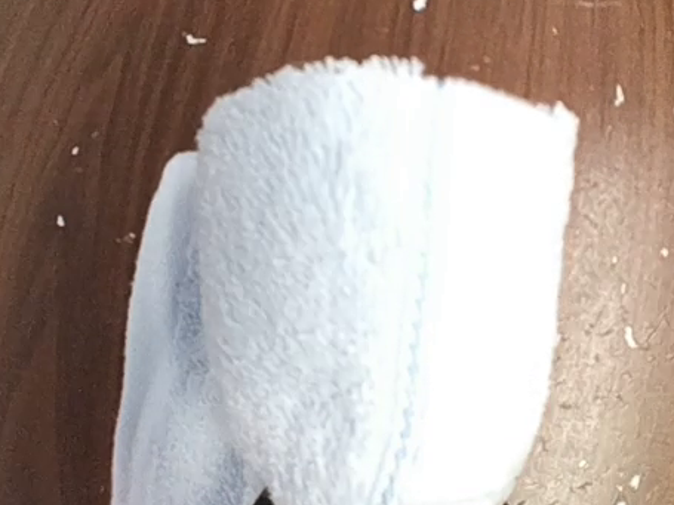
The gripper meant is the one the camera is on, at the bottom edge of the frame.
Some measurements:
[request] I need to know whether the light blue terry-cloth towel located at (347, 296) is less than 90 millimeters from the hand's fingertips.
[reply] yep
